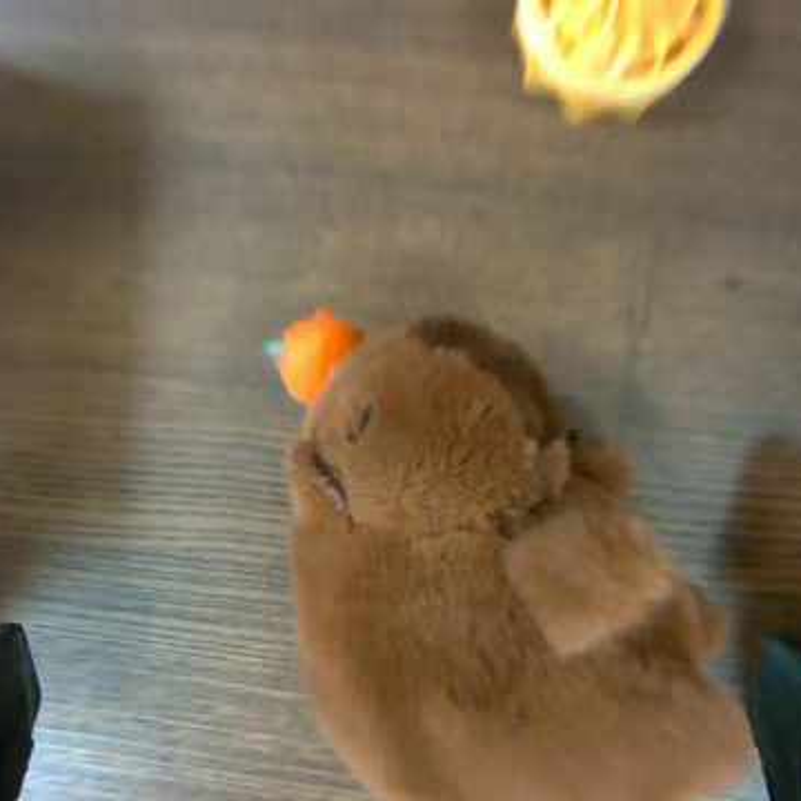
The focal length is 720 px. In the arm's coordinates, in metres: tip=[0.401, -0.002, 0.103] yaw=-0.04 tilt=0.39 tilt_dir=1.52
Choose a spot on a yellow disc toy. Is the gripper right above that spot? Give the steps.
Yellow disc toy: at (610, 52)
Spot straight below the gripper: (398, 569)
Gap right in the image ≈ 0.053 m
Gap up in the image ≈ 0.120 m
Image right, in the arm's axes = (cos(yaw), sin(yaw)) = (cos(-0.04), sin(-0.04)) = (0.999, -0.040)
Image up, in the arm's axes = (-sin(yaw), cos(yaw)) = (0.040, 0.999)
Move = gap right × image right + gap up × image up = 0.053 × (0.999, -0.040) + 0.120 × (0.040, 0.999) = (0.058, 0.118) m
Goal = tip + move = (0.401, -0.002) + (0.058, 0.118) = (0.459, 0.116) m
Length of the move = √(0.058² + 0.118²) = 0.131 m
Lined up (within 0.02 m)? 0.131 ≥ 0.02, so no
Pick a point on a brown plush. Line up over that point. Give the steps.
Brown plush: at (510, 633)
Spot straight below the gripper: (398, 569)
Gap right in the image ≈ 0.020 m
Gap up in the image ≈ -0.010 m
Image right, in the arm's axes = (cos(yaw), sin(yaw)) = (cos(-0.04), sin(-0.04)) = (0.999, -0.040)
Image up, in the arm's axes = (-sin(yaw), cos(yaw)) = (0.040, 0.999)
Move = gap right × image right + gap up × image up = 0.020 × (0.999, -0.040) + (-0.010) × (0.040, 0.999) = (0.020, -0.011) m
Goal = tip + move = (0.401, -0.002) + (0.020, -0.011) = (0.421, -0.013) m
Length of the move = √(0.020² + (-0.011)²) = 0.023 m
Lined up before moving (within 0.02 m)? 0.023 ≥ 0.02, so no
